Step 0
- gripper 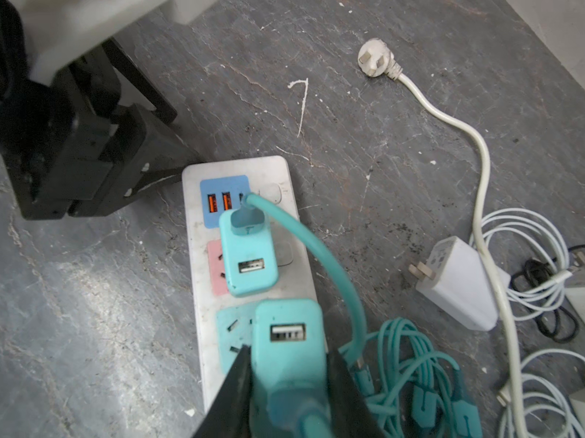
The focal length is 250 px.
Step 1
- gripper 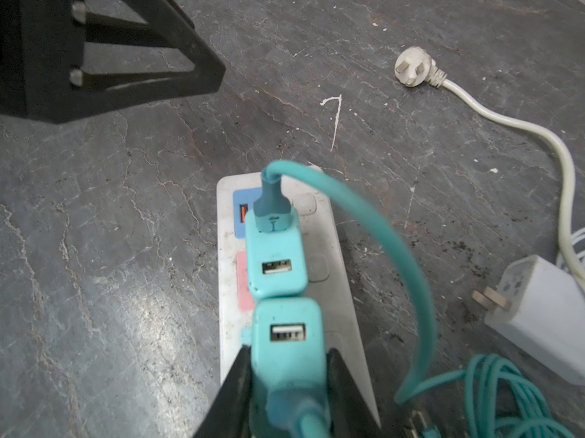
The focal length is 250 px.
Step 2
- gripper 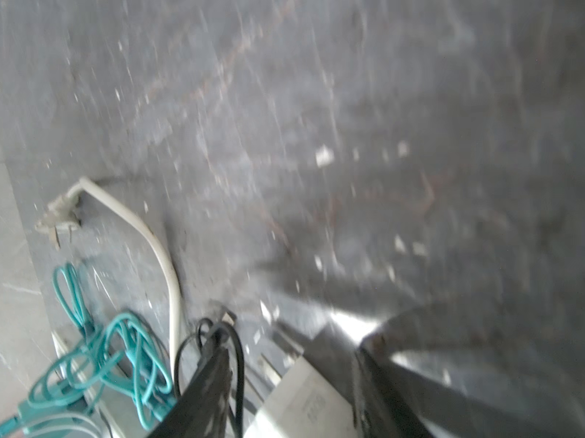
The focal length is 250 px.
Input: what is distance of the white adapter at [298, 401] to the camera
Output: 9.8 centimetres
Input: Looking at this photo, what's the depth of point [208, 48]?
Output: 10.7 centimetres
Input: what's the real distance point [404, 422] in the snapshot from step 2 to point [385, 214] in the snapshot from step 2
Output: 5.2 centimetres
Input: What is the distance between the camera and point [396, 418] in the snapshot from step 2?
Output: 6.1 centimetres
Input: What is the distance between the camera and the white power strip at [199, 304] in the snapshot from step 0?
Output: 15.2 centimetres
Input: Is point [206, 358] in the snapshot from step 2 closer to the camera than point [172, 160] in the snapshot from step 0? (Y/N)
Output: Y
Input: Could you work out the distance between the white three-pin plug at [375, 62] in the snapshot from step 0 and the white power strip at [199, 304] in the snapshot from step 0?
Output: 26.9 centimetres
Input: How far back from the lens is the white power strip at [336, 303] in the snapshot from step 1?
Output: 13.6 centimetres
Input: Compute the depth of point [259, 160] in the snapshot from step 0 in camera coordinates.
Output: 19.0 centimetres
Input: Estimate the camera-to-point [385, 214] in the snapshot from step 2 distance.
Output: 8.0 centimetres
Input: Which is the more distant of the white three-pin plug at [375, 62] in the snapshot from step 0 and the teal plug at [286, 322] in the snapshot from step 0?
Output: the white three-pin plug
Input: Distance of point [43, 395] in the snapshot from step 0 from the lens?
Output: 14.9 centimetres
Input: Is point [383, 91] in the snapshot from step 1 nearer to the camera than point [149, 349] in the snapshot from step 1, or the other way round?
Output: point [149, 349] in the snapshot from step 1
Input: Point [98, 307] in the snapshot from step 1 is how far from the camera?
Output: 16.9 centimetres
